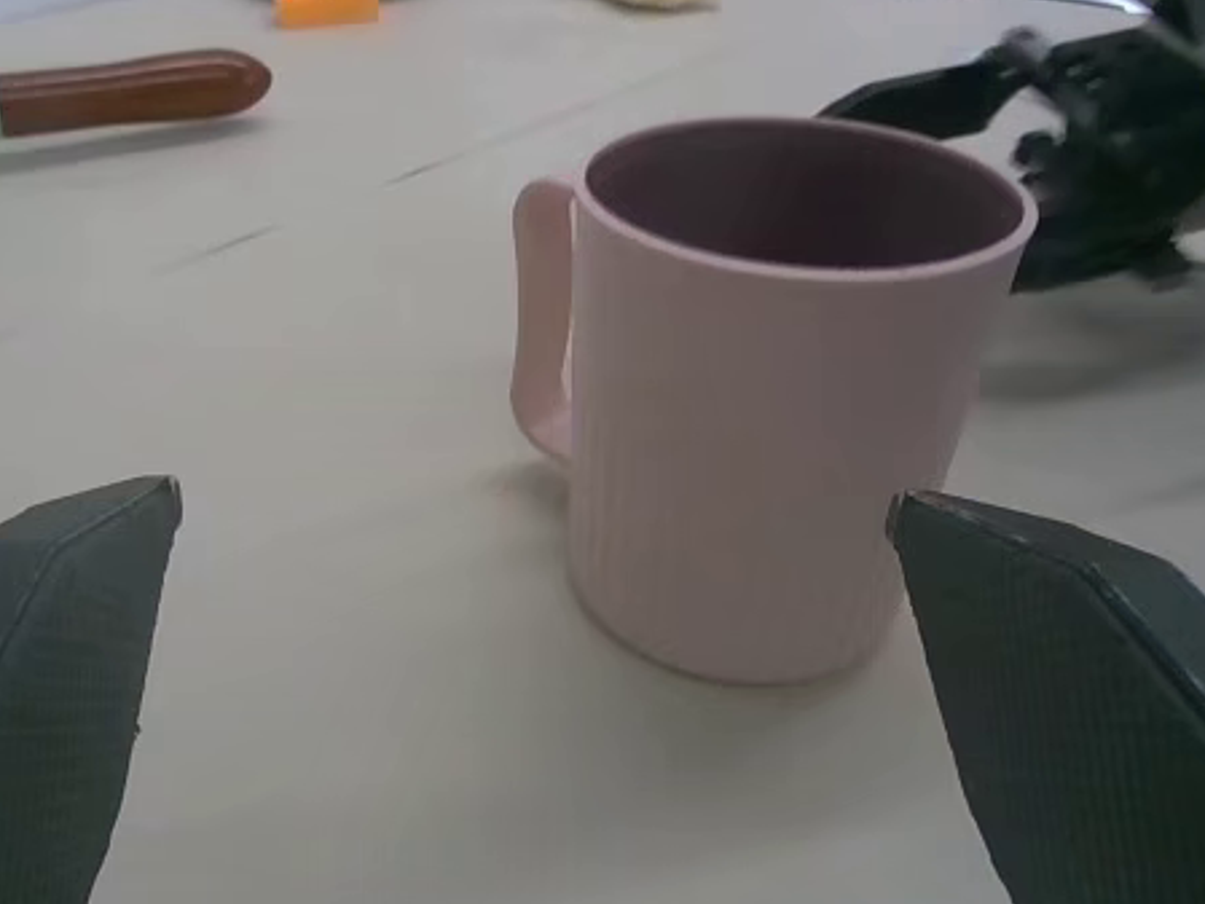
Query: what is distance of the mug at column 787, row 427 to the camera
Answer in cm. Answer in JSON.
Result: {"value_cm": 18.1}
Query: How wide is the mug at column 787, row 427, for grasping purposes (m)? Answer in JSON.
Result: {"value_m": 0.099}
